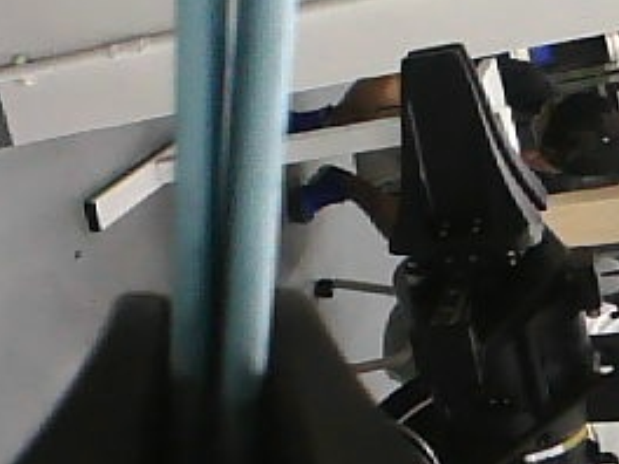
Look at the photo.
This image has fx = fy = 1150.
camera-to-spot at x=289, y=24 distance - 0.09 m.
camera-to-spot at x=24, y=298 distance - 1.87 m.
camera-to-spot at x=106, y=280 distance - 2.16 m.
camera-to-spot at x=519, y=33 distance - 1.43 m.
